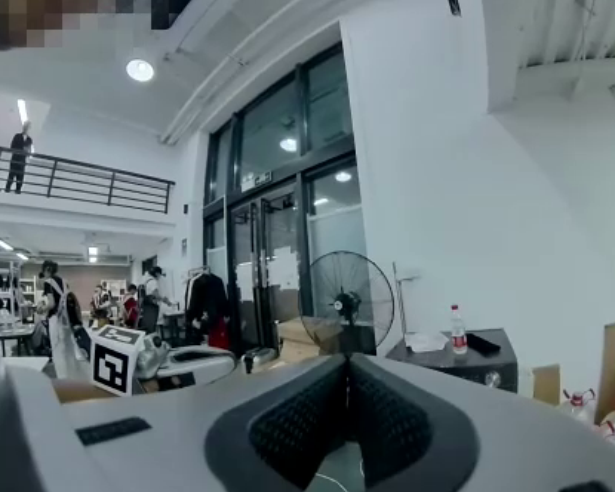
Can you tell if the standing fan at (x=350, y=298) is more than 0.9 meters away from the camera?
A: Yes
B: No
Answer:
A
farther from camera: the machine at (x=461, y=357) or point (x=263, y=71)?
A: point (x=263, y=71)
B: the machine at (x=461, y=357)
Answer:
A
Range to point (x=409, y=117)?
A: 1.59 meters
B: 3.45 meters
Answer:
A
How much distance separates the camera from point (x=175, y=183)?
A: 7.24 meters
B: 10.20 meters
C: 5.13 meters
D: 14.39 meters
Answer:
C
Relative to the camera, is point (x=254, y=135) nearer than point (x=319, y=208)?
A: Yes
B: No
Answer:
B
